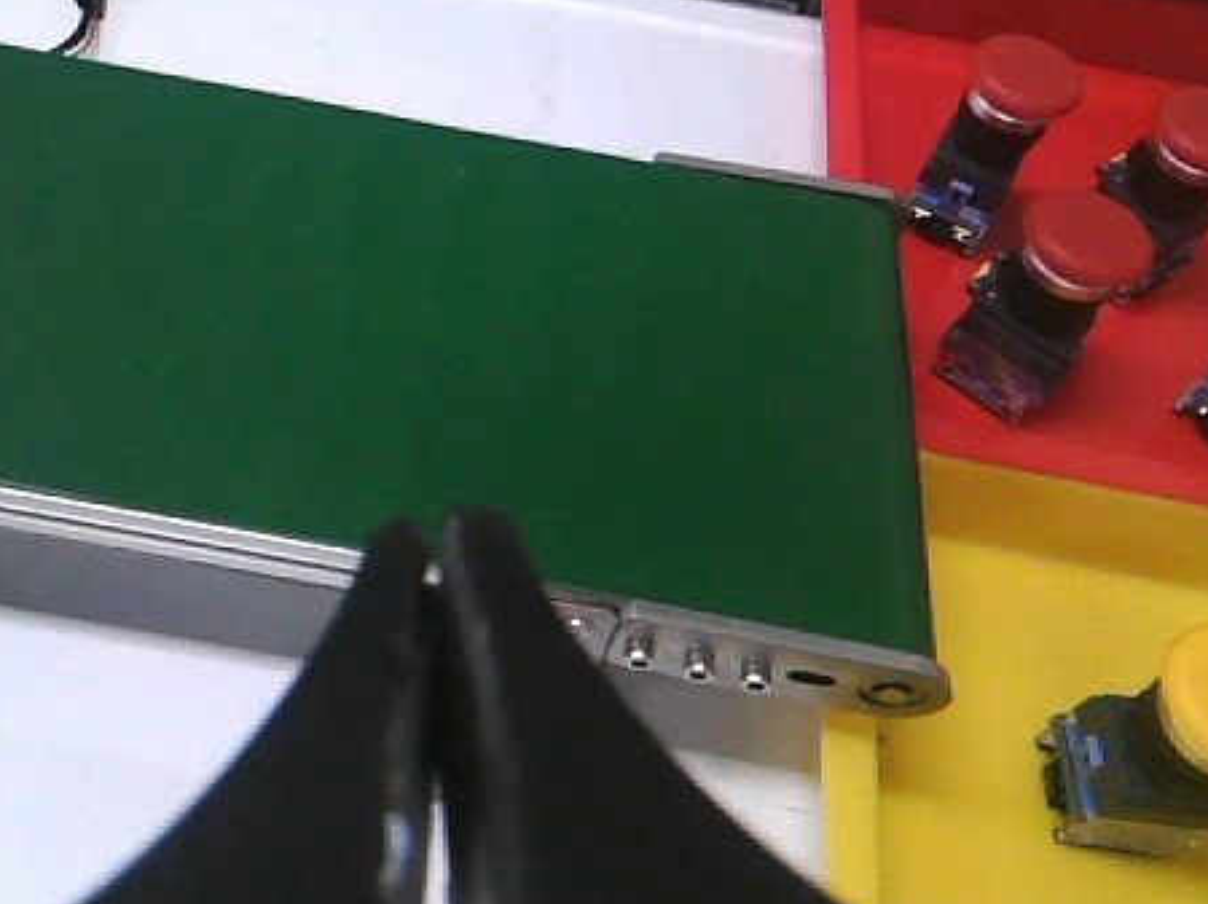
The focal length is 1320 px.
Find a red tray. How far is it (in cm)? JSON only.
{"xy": [911, 1], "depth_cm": 55.5}
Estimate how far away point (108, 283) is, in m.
0.365
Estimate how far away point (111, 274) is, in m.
0.366
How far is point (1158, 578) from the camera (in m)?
0.408
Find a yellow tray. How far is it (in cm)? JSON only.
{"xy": [1067, 583], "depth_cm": 40.7}
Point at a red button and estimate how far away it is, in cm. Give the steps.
Position in the image: (1024, 76)
Edge pixels: (973, 79), (1083, 79)
Span in the image = 1083 - 973 = 110 px
True span ≈ 3.6 cm
Distance from the camera = focal length * true span / span in the image = 1320 * 3.6 / 110 = 43.2 cm
